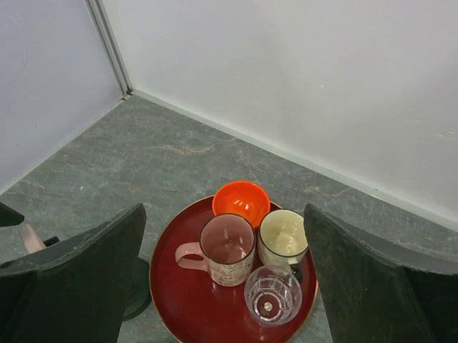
[request] In which lateral direction, left or right, does the cream cup at pixel (x=283, y=236) sit relative to the gripper?
[reply] right
[request] can u tell if the orange bowl at pixel (x=241, y=200) is left or right of gripper
[reply] Right, judging by the image.
[request] How much approach distance remains between the fingertips and the pink mug at pixel (x=225, y=250)?
[reply] About 15.0 cm.
[request] if the hand moves 22 cm straight ahead, does it still fall short of the cream cup at pixel (x=283, y=236)
[reply] No
[request] how far is the orange bowl at pixel (x=241, y=200) in front of gripper along the direction its pointing
[reply] 24.7 cm forward.
